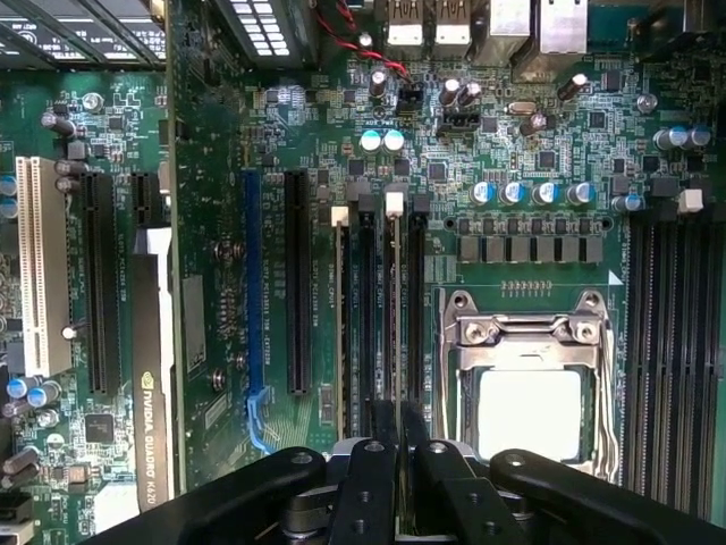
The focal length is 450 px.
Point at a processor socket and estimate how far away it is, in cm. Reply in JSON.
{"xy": [528, 397], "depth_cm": 18.4}
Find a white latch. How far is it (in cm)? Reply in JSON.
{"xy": [394, 204], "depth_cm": 16.7}
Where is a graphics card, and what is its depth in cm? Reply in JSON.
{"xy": [151, 376], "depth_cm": 11.9}
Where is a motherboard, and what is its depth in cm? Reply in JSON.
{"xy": [285, 126], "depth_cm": 18.4}
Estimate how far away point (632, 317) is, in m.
0.189
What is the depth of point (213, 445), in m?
0.141
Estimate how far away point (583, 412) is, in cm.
18.6
